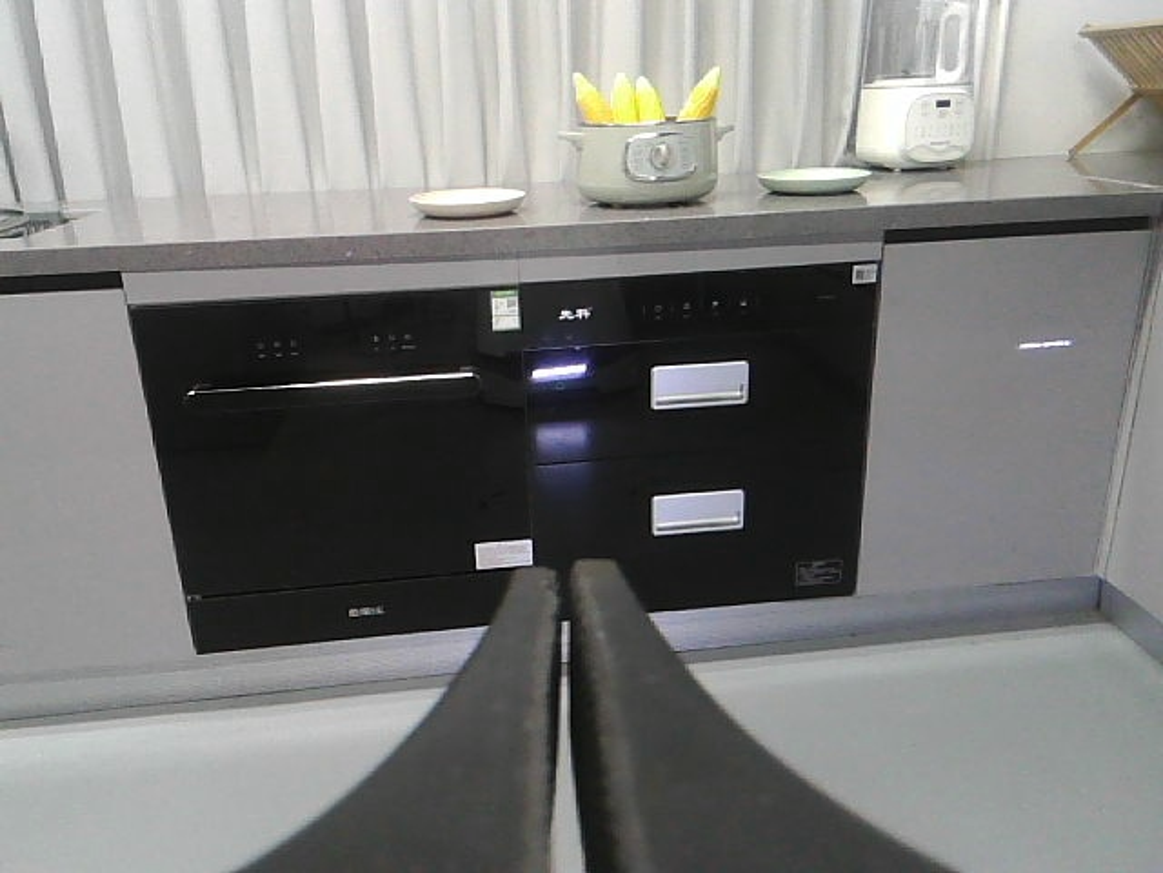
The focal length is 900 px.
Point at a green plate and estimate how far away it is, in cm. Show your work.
Pixel: (813, 179)
Edge pixels: (760, 181), (865, 181)
Span in the image = 865 − 760 = 105 px
True span ≈ 17.7 cm
Distance from the camera = focal length × true span / span in the image = 900 × 17.7 / 105 = 151.7 cm
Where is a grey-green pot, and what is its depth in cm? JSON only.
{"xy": [638, 168], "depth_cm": 145.1}
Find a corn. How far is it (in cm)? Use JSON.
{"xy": [635, 95], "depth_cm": 164.2}
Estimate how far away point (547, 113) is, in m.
1.940
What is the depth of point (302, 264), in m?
1.361
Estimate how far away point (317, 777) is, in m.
1.433
